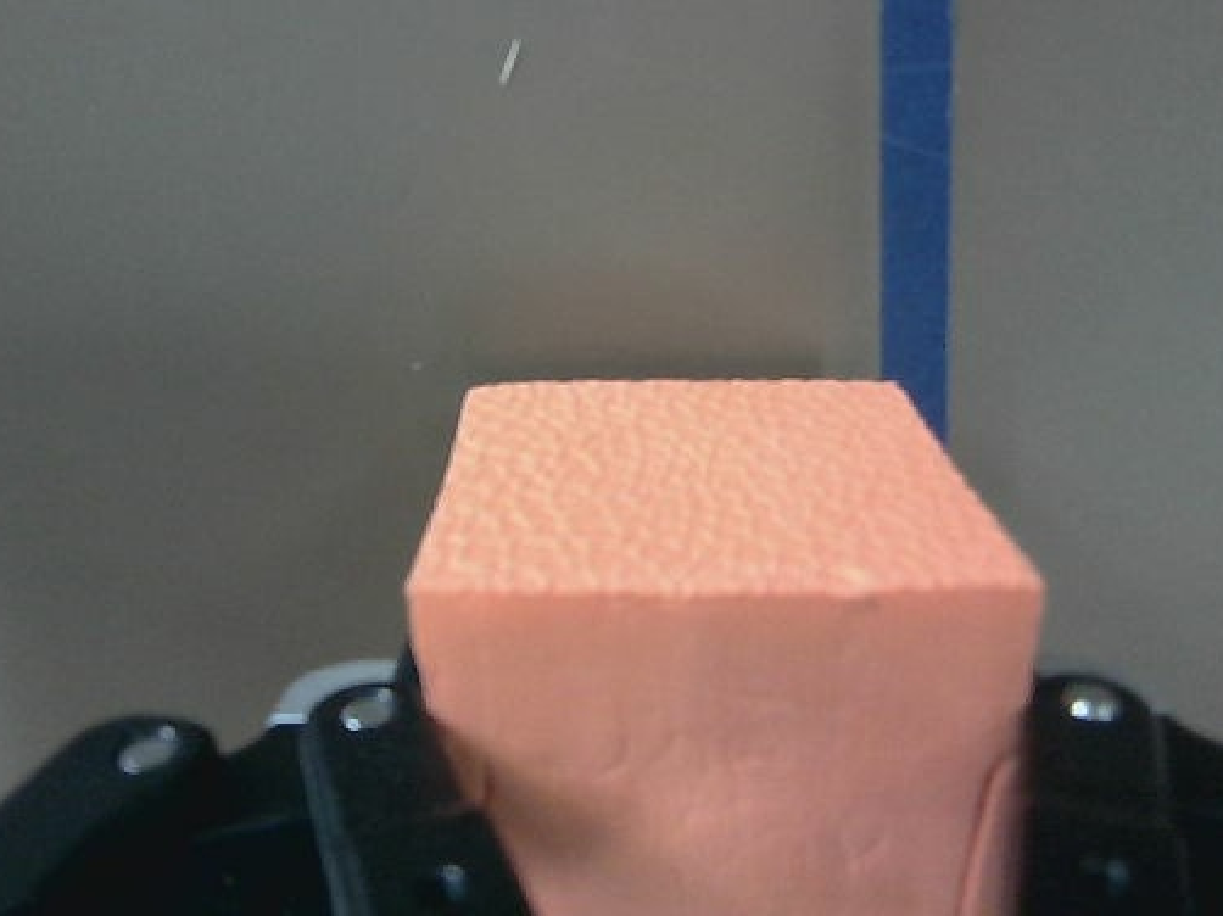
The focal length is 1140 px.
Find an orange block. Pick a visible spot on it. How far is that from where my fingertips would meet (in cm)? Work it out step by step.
Where the fingertips would meet: pixel (693, 604), depth ≈ 15.9 cm
Orange block: pixel (724, 622), depth ≈ 9.9 cm
Ahead = object depth - fingertip depth = 9.9 - 15.9 = -6.0 cm
Right of the fingertips ≈ -0.2 cm
Down from the fingertips ≈ -1.3 cm
Distance = √(ahead² + right² + down²) = √((-6.0)² + (-0.2)² + (-1.3)²) = 6.1 cm
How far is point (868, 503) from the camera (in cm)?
11.5
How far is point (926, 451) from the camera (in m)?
0.129
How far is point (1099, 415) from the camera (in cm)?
16.1
